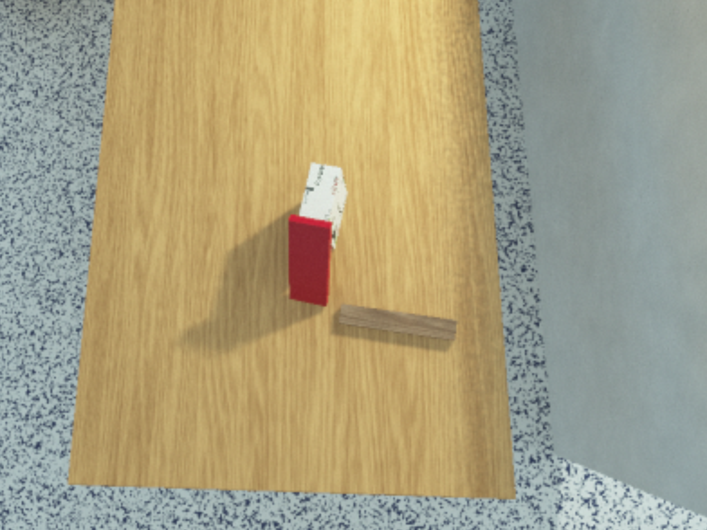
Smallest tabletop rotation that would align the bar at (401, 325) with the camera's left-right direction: 8°
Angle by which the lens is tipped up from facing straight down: 12°
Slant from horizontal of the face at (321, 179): 0°
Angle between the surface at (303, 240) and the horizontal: 55°
